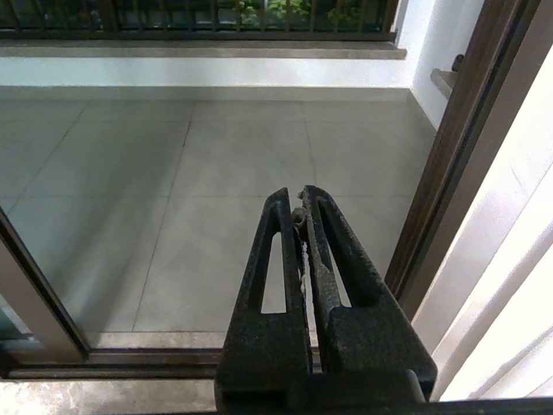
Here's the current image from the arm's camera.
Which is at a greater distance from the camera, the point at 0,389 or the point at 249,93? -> the point at 249,93
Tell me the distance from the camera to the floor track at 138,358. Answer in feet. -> 3.2ft
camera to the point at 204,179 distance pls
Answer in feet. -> 4.7ft
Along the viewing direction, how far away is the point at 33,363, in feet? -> 3.4ft
